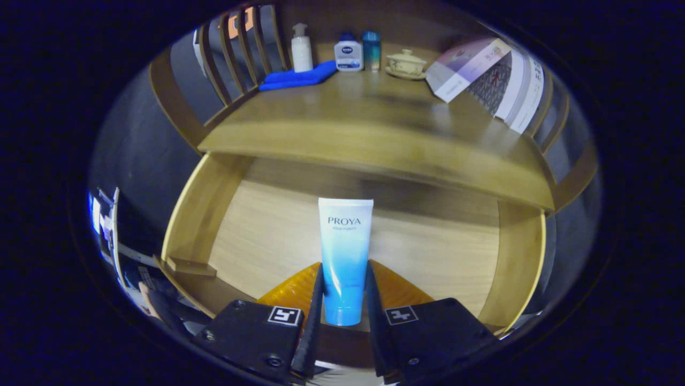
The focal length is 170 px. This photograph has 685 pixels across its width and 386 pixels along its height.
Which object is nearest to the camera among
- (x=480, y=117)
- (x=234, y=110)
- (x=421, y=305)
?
(x=421, y=305)

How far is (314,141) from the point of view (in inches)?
6.51

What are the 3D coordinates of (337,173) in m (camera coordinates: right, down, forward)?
(-0.016, -0.041, 0.282)

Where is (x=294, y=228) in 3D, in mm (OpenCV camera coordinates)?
(-77, 55, 238)

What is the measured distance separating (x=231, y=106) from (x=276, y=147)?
7.88 inches

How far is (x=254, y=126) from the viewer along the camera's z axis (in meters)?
0.20

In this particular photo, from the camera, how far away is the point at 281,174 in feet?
0.95

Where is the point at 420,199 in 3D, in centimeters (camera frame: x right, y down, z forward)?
(11.2, 0.7, 24.7)

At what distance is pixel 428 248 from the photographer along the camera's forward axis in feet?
0.68

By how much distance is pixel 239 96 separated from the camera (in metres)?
0.23

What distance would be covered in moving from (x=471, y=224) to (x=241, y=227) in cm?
37.1

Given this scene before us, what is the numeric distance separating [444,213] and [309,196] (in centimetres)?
21.2

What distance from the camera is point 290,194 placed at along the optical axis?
0.27 metres

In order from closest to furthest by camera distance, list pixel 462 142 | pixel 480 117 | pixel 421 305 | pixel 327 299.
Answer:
pixel 421 305 < pixel 327 299 < pixel 462 142 < pixel 480 117

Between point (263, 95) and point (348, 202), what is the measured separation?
32.5 cm

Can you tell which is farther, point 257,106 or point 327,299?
point 257,106

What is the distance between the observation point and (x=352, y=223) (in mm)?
122

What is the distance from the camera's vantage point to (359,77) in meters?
0.27

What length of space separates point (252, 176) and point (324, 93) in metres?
0.21

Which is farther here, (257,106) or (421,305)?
(257,106)

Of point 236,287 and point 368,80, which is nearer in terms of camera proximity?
point 236,287

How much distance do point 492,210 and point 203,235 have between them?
1.631 feet

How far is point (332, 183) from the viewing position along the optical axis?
27.4 cm
